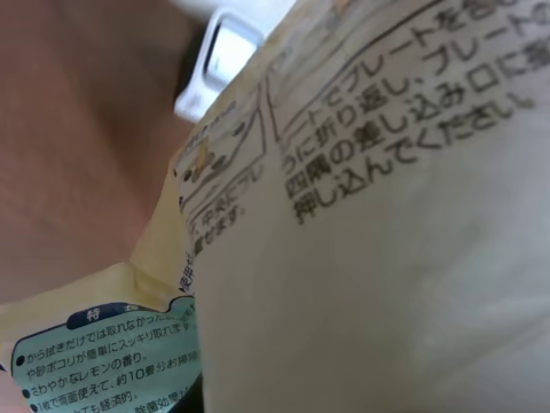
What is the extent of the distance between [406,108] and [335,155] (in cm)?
1.2

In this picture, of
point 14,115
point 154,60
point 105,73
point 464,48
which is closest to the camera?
point 464,48

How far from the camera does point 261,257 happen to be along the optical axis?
0.063m

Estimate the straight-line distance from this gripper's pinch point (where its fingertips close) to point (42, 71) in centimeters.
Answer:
42.4

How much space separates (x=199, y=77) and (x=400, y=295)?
1.430ft

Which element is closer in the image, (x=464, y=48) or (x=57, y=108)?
(x=464, y=48)

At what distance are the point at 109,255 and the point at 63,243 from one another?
0.050 meters

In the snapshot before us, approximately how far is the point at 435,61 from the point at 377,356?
1.62 inches

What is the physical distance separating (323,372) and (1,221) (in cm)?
41.0

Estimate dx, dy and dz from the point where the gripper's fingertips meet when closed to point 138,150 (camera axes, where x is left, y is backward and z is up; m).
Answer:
(0.164, -0.355, 0.102)

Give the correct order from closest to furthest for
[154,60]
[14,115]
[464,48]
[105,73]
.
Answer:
1. [464,48]
2. [14,115]
3. [105,73]
4. [154,60]

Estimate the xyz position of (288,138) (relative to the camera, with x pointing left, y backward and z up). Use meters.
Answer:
(-0.002, -0.063, 0.011)

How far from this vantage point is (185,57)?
1.648 feet

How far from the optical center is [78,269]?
0.397 meters

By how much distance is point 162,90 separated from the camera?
0.477m

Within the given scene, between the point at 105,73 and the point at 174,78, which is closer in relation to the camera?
the point at 105,73

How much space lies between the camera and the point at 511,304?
0.047m

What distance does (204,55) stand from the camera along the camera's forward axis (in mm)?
438

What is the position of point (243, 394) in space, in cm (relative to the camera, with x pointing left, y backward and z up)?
(0.5, -6.2, -3.2)

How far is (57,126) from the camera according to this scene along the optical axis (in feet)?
1.296

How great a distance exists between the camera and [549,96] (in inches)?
1.82

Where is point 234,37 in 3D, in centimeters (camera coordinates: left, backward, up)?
(5.0, -45.5, 20.8)

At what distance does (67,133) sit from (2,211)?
4.10 inches

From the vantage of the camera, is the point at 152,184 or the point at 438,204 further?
the point at 152,184

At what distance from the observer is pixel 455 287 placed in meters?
0.049

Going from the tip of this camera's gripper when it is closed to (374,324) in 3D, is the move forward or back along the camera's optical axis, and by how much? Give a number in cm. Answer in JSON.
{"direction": "back", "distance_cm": 4.2}

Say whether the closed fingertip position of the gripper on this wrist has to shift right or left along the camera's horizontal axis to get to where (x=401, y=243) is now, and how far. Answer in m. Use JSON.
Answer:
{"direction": "right", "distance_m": 0.022}
